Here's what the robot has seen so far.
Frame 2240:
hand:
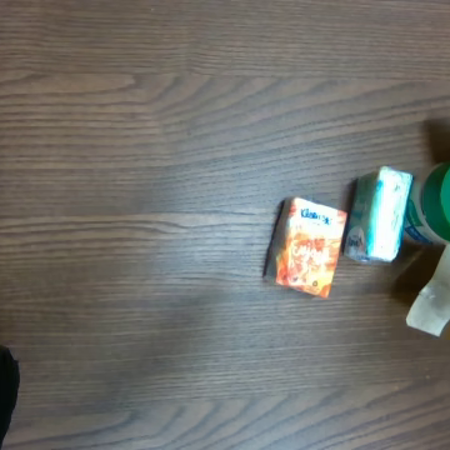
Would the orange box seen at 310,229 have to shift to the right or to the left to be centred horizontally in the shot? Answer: Left.
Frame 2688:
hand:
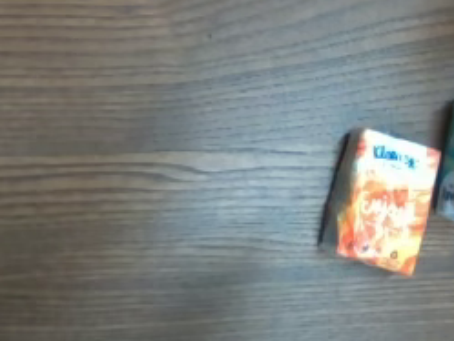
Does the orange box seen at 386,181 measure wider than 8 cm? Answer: No.
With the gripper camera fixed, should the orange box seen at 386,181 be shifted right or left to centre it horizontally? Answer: Left.
